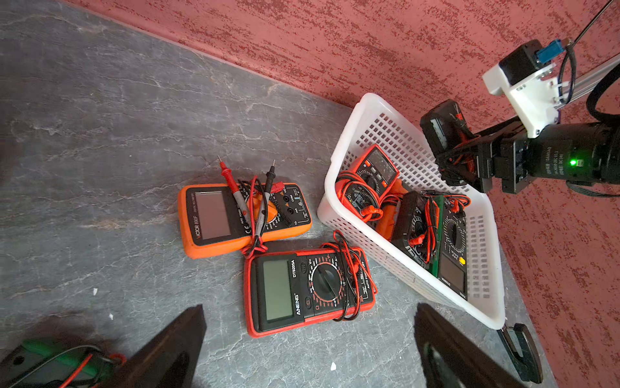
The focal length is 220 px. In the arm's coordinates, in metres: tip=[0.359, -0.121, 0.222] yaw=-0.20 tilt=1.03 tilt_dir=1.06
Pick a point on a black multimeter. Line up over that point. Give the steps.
Black multimeter: pixel (439, 131)
Going straight down, the gripper lands at: (227, 316)
Gap right in the image ≈ 0.233 m
Gap up in the image ≈ 0.222 m
Image right, in the arm's axes = (cos(yaw), sin(yaw)) = (cos(-0.20), sin(-0.20)) = (0.980, -0.199)
Image up, in the arm's axes = (-sin(yaw), cos(yaw)) = (0.199, 0.980)
Move = gap right · image right + gap up · image up = 0.233 · (0.980, -0.199) + 0.222 · (0.199, 0.980) = (0.273, 0.171) m
Goal = tip + move = (0.359, -0.121) + (0.273, 0.171) = (0.632, 0.050) m
Length of the move = √(0.273² + 0.171²) = 0.322 m
Already lined up (within 0.02 m)? 0.322 ≥ 0.02, so no
